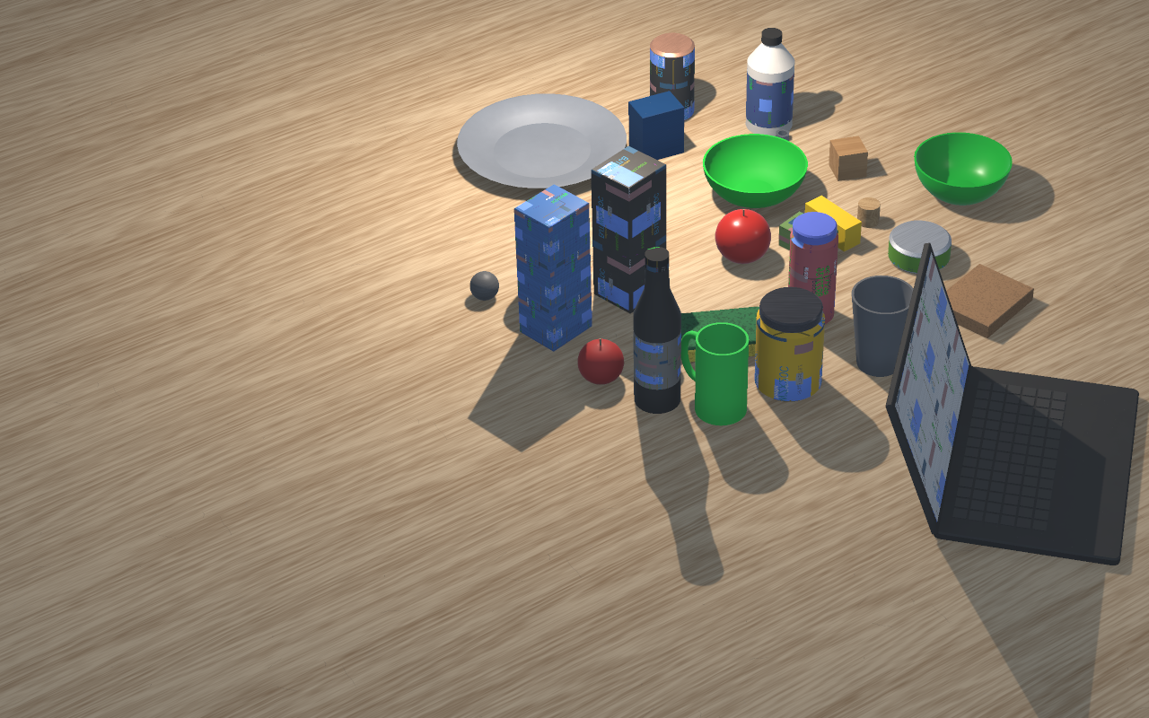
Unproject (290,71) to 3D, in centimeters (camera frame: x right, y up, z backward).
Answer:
(-44.1, 44.6, -369.0)

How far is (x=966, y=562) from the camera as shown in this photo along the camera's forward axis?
2.809 meters

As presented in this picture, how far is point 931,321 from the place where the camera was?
2.926 meters

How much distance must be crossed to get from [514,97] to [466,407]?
0.696 m

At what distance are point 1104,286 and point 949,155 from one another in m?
0.334

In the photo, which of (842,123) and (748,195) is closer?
(748,195)

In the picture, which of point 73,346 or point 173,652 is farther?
point 73,346

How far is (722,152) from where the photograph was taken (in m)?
3.421

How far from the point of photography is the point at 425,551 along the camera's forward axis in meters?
2.845

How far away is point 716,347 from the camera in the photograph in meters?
3.012

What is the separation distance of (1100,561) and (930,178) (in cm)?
73.2

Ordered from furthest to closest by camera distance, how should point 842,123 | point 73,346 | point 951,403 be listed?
point 842,123 → point 73,346 → point 951,403

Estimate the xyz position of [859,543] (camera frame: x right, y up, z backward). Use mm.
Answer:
(340, -220, -2838)

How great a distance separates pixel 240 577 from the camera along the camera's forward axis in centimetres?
281.8

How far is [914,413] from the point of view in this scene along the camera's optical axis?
9.205 ft

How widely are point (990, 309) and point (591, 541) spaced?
0.672m

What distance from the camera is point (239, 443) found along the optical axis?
9.862 ft
